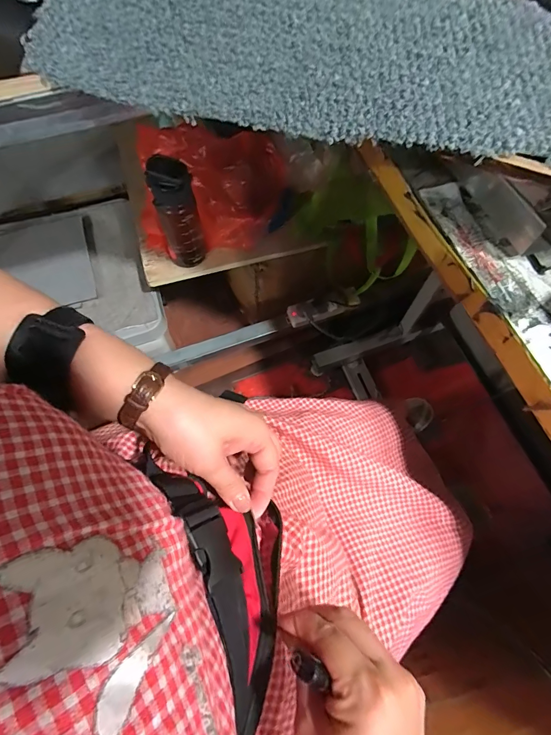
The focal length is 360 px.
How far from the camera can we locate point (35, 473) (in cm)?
12.8

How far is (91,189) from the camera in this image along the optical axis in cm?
93.6

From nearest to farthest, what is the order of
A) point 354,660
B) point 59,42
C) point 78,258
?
point 354,660
point 59,42
point 78,258

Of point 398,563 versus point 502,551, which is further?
point 502,551

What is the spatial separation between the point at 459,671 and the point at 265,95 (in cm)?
74.8

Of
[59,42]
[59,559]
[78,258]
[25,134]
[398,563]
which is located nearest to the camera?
[59,559]

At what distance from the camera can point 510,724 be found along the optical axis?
0.40 meters

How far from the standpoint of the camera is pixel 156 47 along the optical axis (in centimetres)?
32.2

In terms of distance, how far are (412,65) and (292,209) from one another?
587 mm

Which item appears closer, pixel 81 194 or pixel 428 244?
pixel 428 244

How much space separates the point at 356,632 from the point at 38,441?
0.21 m

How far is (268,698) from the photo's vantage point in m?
0.25

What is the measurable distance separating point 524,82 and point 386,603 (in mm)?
496

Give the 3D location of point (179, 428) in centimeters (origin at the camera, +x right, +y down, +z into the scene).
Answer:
(-6.4, 4.0, 23.9)

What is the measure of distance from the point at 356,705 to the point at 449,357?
41.56 inches

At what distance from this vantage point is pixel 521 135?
27.1 cm

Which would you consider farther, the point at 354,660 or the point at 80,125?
the point at 80,125

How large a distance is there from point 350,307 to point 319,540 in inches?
26.63

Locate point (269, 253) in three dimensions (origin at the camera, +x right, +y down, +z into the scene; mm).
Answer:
(-15, -261, 823)

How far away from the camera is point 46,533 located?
119mm

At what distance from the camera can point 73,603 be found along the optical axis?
0.11 metres

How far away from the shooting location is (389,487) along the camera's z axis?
46.3cm

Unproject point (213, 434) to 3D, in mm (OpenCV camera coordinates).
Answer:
(-42, 46, 246)
